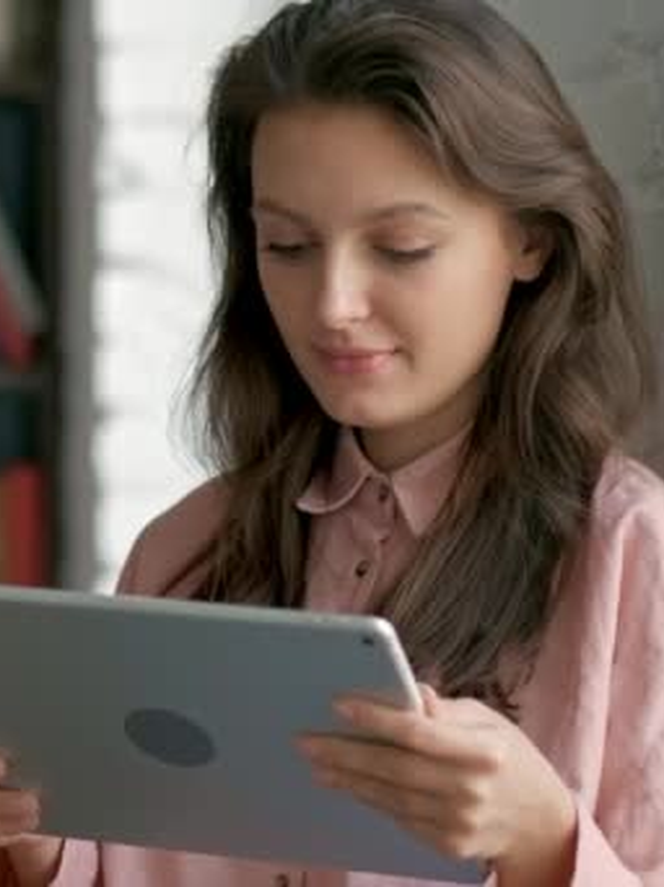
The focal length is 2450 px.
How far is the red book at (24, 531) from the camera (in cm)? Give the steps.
Edges: (21, 462), (28, 585)
Physical span ≈ 17.5 cm
Apparent span = sqrt((28 - 21)^2 + (585 - 462)^2) = 123 px
Depth = focal length * physical span / apparent span = 2450 * 17.5 / 123 = 348.6 cm
